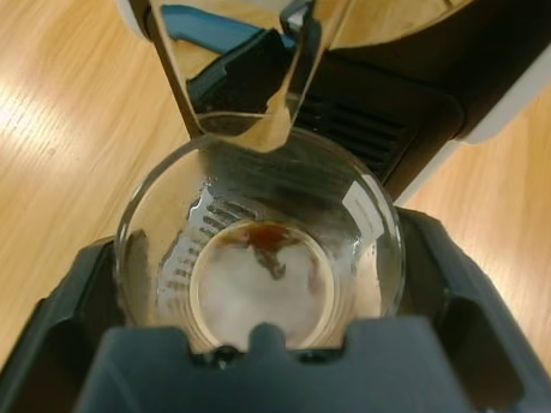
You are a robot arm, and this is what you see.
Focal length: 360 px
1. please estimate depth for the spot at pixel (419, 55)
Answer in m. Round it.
0.08 m
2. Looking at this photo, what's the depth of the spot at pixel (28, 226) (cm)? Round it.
20 cm
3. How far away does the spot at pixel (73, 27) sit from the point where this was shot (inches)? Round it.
10 in
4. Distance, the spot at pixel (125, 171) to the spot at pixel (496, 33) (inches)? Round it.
8 in
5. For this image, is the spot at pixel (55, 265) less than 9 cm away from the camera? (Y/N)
N
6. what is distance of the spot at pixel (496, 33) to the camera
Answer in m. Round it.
0.07 m
